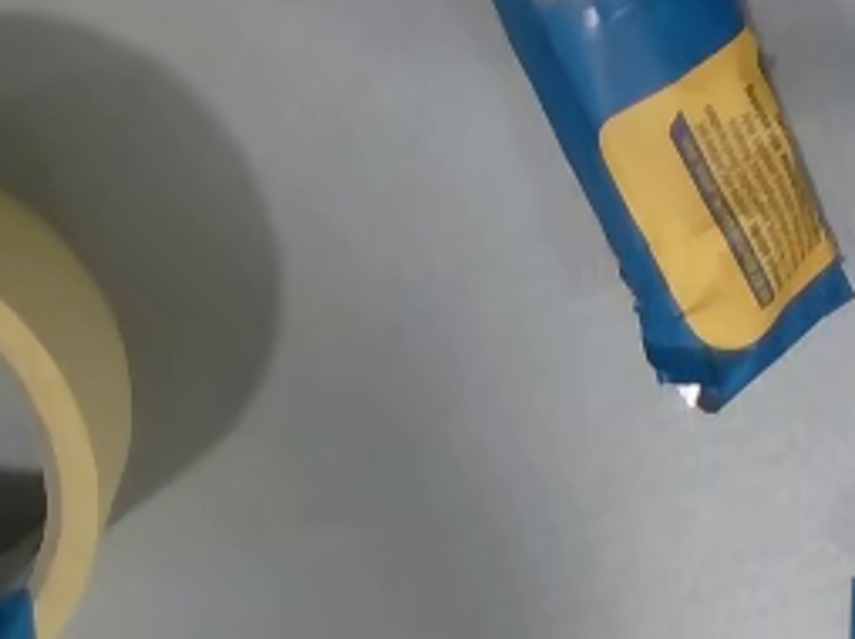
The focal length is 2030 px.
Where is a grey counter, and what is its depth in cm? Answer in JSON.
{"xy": [382, 593], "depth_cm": 41.0}
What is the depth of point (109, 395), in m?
0.367
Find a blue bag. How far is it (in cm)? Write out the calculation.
Pixel: (624, 72)
Endpoints: (543, 103), (745, 12)
Apparent span = √((745 - 543)² + (103 - 12)²) = 222 px
Real span ≈ 3.7 cm
Distance = focal length · real span / apparent span = 2030 · 3.7 / 222 = 33.8 cm
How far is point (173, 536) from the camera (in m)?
0.403
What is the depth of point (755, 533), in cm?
40.5
